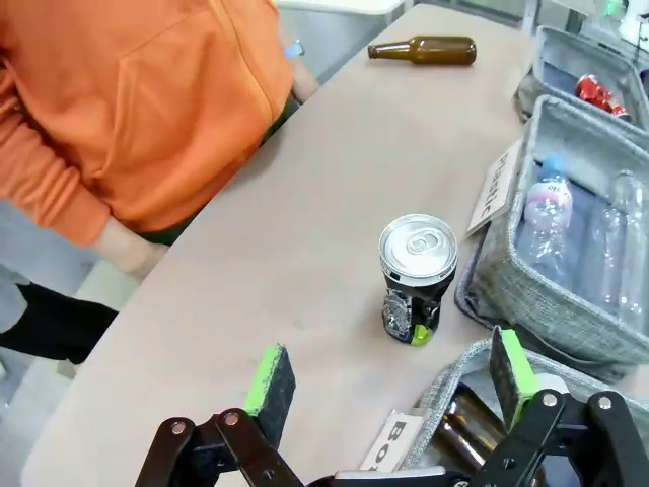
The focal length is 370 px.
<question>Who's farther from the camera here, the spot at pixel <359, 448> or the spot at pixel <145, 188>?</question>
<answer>spot at pixel <145, 188></answer>
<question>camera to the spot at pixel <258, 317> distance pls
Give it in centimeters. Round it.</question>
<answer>36</answer>
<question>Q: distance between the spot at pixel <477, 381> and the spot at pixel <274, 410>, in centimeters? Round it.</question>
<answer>25</answer>
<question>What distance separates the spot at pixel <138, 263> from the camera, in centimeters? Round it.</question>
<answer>44</answer>
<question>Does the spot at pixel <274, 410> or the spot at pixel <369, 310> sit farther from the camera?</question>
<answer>spot at pixel <369, 310></answer>
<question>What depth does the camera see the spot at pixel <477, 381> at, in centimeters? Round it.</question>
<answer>29</answer>
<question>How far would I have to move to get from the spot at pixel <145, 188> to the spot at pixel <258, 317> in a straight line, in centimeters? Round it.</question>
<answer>21</answer>
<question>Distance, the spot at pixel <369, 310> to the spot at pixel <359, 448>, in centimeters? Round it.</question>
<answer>13</answer>
